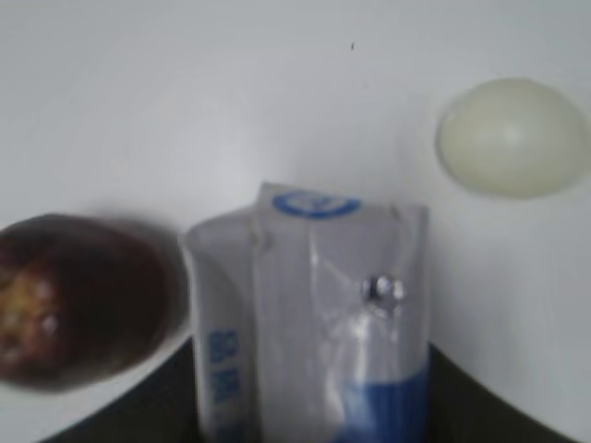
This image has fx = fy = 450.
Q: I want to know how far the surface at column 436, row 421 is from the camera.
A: 0.066m
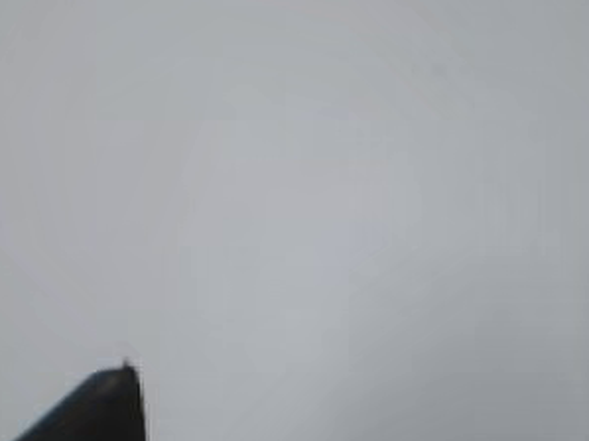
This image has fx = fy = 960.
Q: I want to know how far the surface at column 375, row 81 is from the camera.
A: 0.392m
